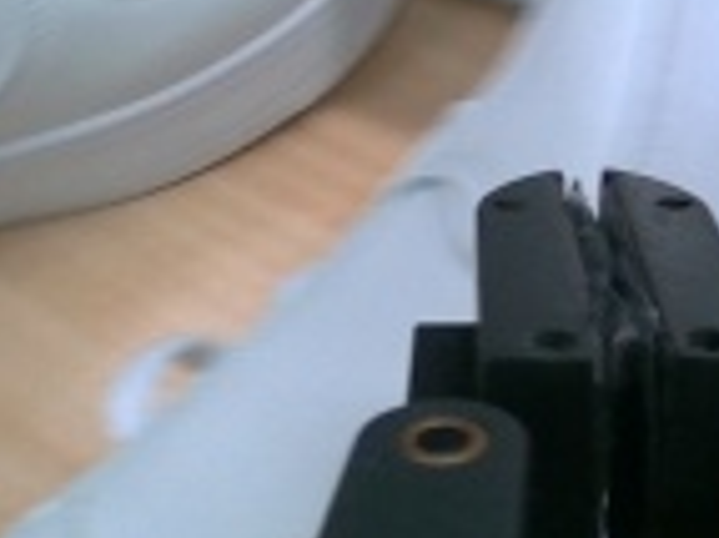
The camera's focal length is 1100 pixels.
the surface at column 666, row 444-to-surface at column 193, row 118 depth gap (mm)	207
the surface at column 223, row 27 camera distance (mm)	272
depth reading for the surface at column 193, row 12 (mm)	267
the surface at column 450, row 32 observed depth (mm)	315
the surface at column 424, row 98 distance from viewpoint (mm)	300
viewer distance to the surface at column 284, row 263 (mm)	273
